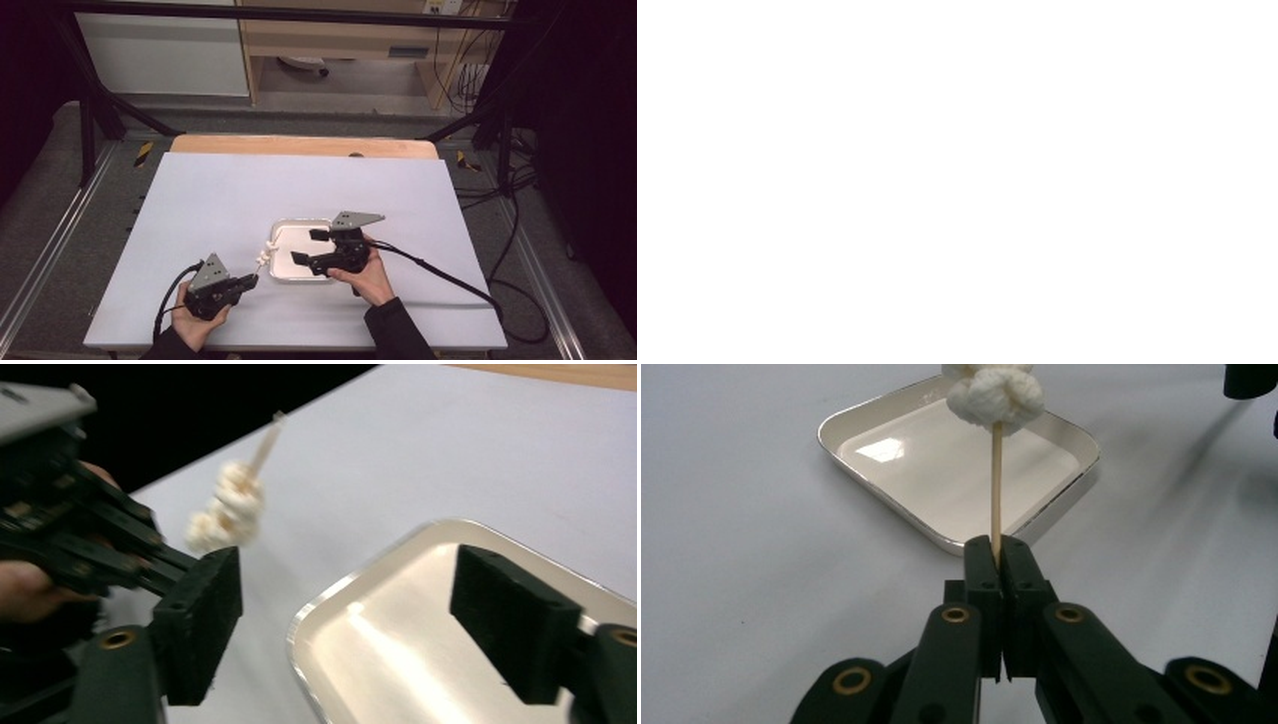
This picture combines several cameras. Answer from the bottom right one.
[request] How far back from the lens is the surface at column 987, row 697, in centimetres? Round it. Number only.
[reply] 13
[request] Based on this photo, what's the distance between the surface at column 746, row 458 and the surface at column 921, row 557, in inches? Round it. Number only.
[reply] 5
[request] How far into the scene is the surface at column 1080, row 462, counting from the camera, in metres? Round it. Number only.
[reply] 0.24
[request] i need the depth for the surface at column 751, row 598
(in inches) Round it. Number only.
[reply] 6
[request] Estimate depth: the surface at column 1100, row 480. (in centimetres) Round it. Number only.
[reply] 23
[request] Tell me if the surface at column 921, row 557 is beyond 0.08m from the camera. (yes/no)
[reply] Yes
